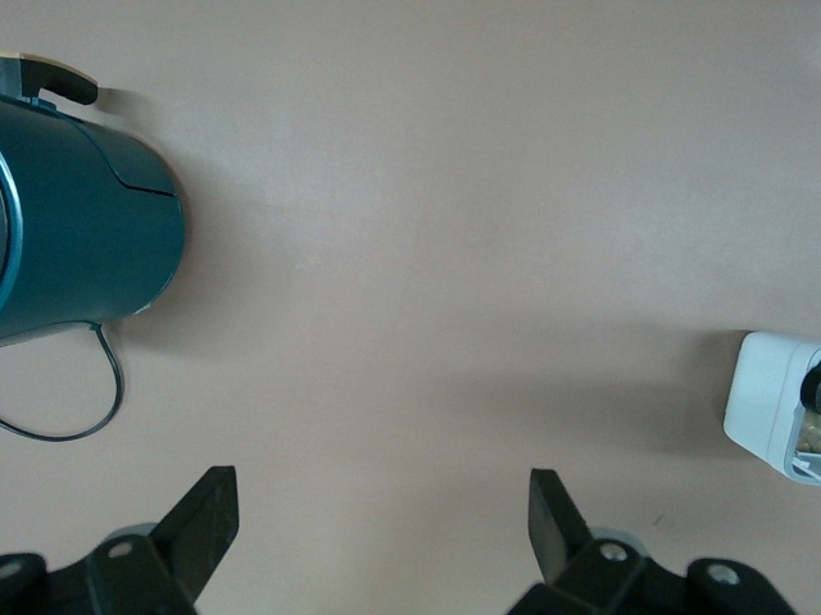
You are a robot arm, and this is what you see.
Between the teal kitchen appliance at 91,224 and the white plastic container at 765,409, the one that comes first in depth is the teal kitchen appliance.
